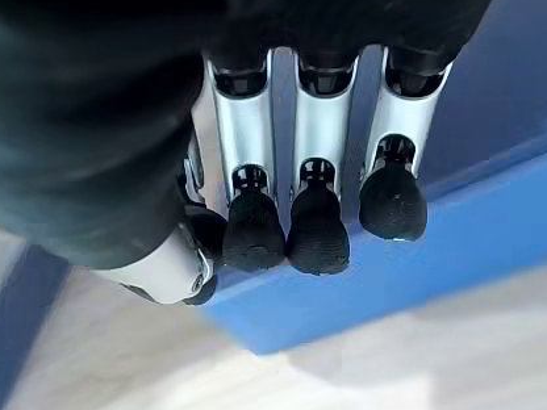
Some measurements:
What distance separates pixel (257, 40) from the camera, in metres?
I'd estimate 0.077 metres.
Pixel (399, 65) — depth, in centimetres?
About 11.0 centimetres.
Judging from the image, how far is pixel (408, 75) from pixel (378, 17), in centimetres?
approx 4.0 centimetres
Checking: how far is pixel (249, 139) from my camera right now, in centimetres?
It's roughly 11.7 centimetres from the lens.
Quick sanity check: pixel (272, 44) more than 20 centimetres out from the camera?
no
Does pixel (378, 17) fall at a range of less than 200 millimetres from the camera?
yes
